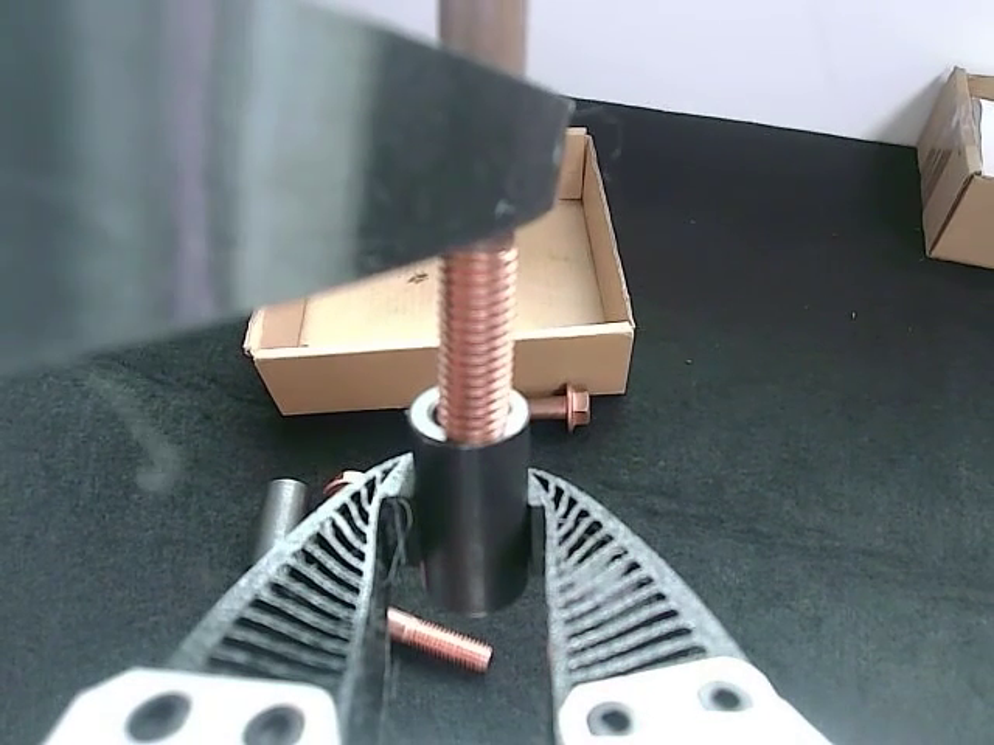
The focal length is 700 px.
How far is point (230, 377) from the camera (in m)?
0.33
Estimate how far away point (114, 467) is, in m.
0.30
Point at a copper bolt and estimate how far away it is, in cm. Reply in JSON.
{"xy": [570, 407], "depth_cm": 29.5}
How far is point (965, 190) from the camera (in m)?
0.34
